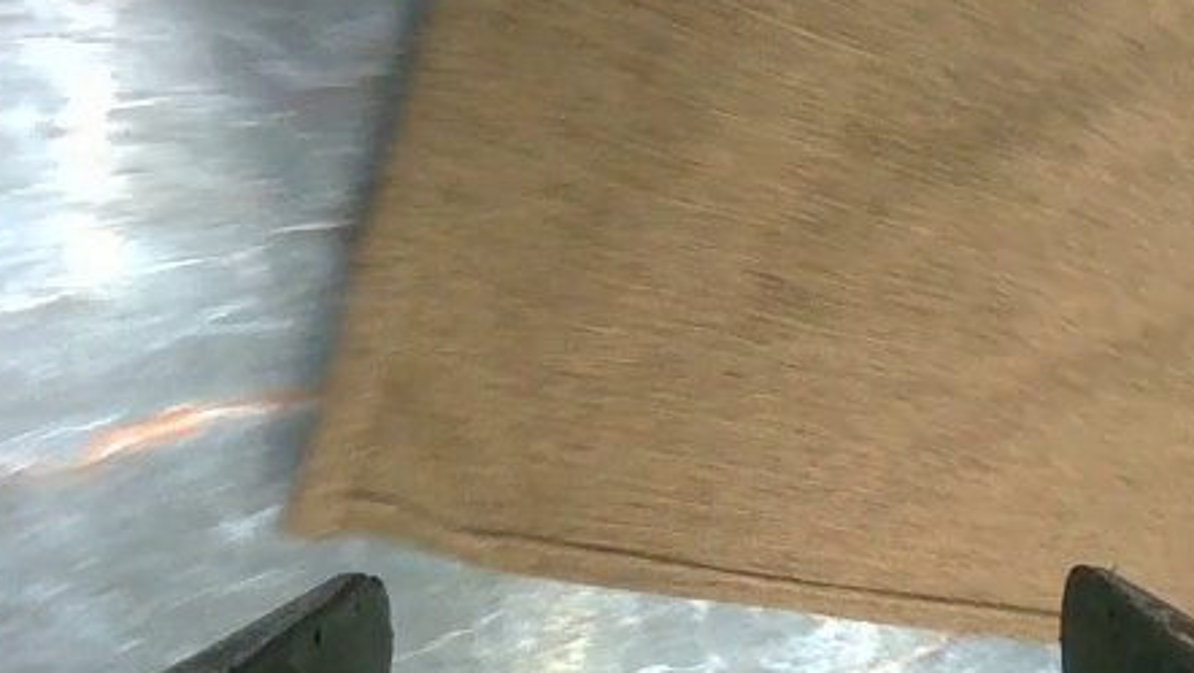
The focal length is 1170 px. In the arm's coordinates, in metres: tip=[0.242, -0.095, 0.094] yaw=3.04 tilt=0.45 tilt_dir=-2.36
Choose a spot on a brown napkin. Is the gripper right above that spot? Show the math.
Brown napkin: pixel (1157, 185)
Going straight down, the gripper lands at: (584, 317)
Offset right in the image ≈ 0.122 m
Offset up in the image ≈ 0.013 m
Image right, in the arm's axes = (cos(yaw), sin(yaw)) = (cos(3.04), sin(3.04)) = (-0.995, 0.101)
Image up, in the arm's axes = (-sin(yaw), cos(yaw)) = (-0.101, -0.995)
Move = offset right × image right + offset up × image up = 0.122 × (-0.995, 0.101) + 0.013 × (-0.101, -0.995) = (-0.123, -0.001) m
New position = tip + move = (0.242, -0.095) + (-0.123, -0.001) = (0.119, -0.096) m
Length of the move = √((-0.123)² + (-0.001)²) = 0.123 m
Lined up (within 0.02 m)? 0.123 ≥ 0.02, so no
